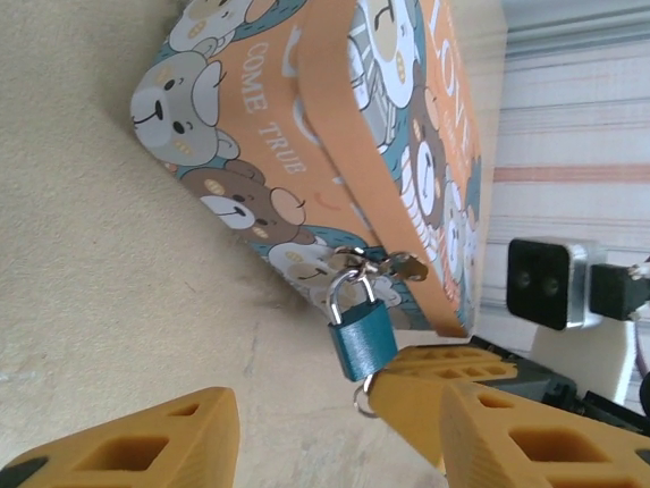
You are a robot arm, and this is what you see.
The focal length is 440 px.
Query: Determine the distance from the orange-and-teal bear tin seen at column 314, row 122 to the surface at column 193, row 397. Give it in meters. Reply in plain English.
Result: The real-world distance between the orange-and-teal bear tin seen at column 314, row 122 and the surface at column 193, row 397 is approximately 0.067 m.
Query: What's the camera depth reading for the orange-and-teal bear tin seen at column 314, row 122 (meters)? Reply in plain English.
Result: The distance between the lens and the orange-and-teal bear tin seen at column 314, row 122 is 0.107 m.
Query: the small blue padlock seen at column 361, row 334 further than 0.29 m from cam
Result: No
Query: What distance separates the surface at column 500, row 41 from the camera (meters)? Reply in plain English.
Result: Along the camera's viewing axis, the surface at column 500, row 41 is 0.673 m out.
Query: What depth does the camera see the surface at column 428, row 233 at (meters)? Reply in plain English.
Result: The picture puts the surface at column 428, row 233 at a depth of 0.154 m.
